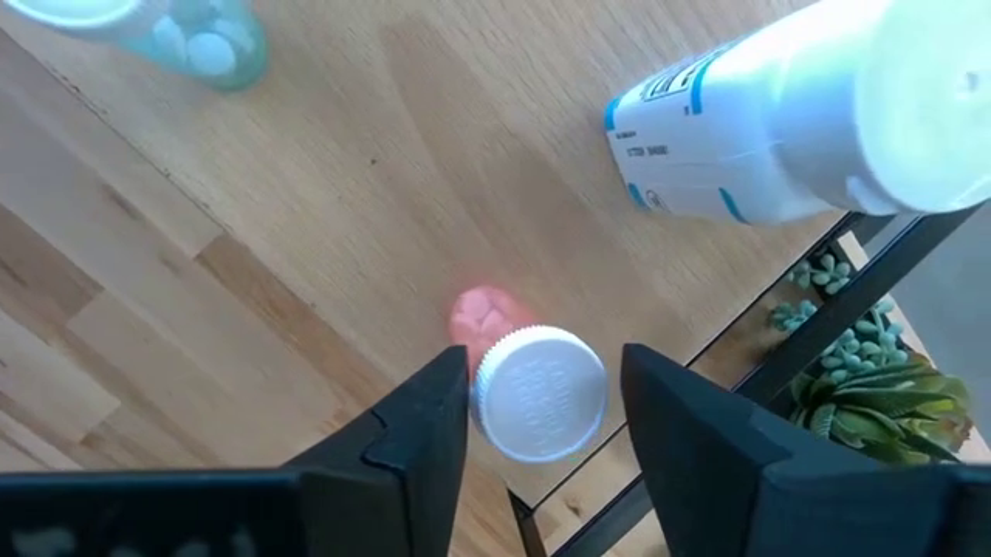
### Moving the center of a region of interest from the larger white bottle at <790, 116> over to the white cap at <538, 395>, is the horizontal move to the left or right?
Left.

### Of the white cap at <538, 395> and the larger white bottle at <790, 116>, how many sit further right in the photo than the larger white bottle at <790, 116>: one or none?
None.

